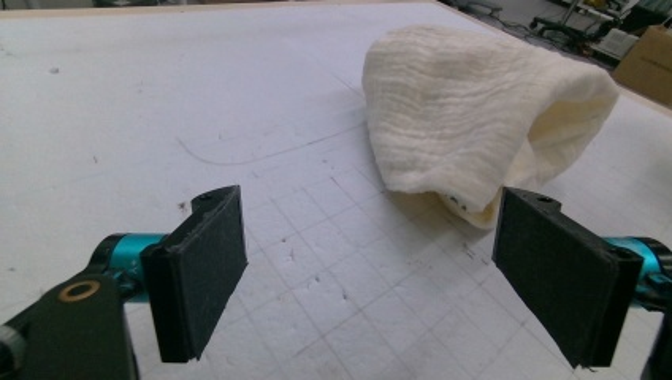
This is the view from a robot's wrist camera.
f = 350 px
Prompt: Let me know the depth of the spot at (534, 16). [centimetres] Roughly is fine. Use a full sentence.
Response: The spot at (534, 16) has a depth from the camera of 311 cm.

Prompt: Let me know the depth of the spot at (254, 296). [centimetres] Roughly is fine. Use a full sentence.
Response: The spot at (254, 296) has a depth from the camera of 14 cm.

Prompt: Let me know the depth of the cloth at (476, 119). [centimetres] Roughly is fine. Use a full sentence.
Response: The cloth at (476, 119) has a depth from the camera of 18 cm.

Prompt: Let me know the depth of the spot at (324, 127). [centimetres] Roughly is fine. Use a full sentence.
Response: The spot at (324, 127) has a depth from the camera of 24 cm.

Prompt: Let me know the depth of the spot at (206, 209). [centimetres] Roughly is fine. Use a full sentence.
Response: The spot at (206, 209) has a depth from the camera of 8 cm.

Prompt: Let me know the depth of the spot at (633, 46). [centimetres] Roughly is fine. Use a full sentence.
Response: The spot at (633, 46) has a depth from the camera of 246 cm.

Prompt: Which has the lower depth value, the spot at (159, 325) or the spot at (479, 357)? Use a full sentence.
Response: In the comparison between the spot at (159, 325) and the spot at (479, 357), the closer to the camera is the spot at (159, 325).

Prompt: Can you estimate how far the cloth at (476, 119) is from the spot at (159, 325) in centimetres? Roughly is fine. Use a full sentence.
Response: From the spot at (159, 325) to the cloth at (476, 119) it is 17 cm.

